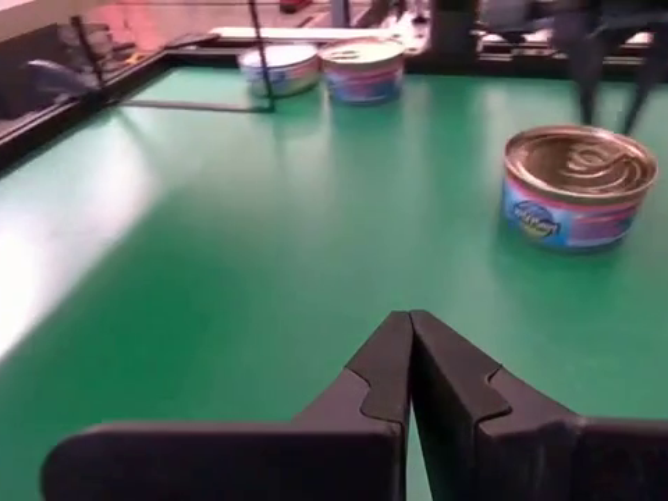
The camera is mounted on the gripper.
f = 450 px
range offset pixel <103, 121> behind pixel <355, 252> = 21.2 centimeters
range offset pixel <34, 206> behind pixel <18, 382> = 13.3 centimeters
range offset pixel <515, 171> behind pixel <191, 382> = 3.7 centimeters
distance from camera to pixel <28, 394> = 22.3 centimeters
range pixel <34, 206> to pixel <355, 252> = 26.0 centimeters
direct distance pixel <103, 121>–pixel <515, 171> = 42.3 centimeters
